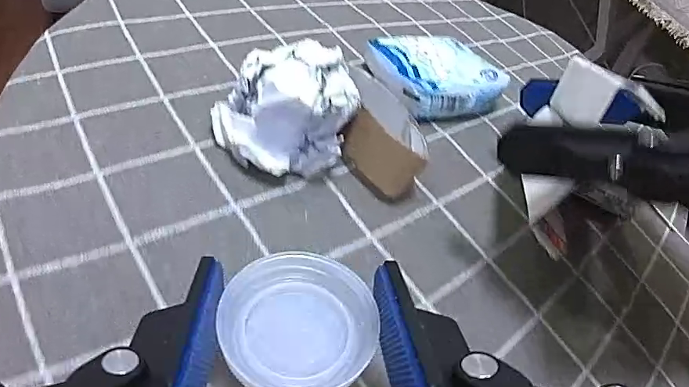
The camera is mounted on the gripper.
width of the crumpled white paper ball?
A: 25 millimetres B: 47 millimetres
B
